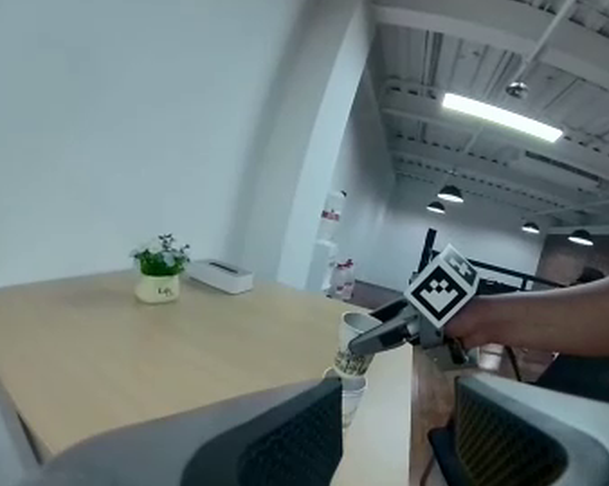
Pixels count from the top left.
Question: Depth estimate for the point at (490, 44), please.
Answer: 4.4 ft

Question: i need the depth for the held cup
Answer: 1.2 ft

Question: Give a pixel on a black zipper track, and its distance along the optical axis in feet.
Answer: not in this picture

